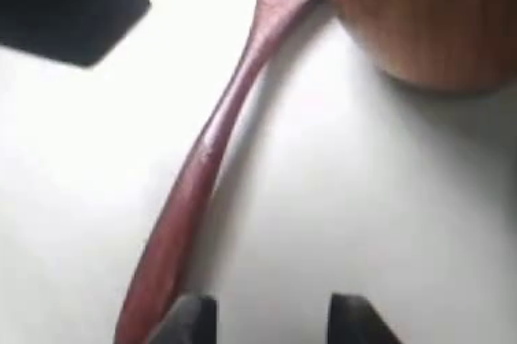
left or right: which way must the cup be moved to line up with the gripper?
left
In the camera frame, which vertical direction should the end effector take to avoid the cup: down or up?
down
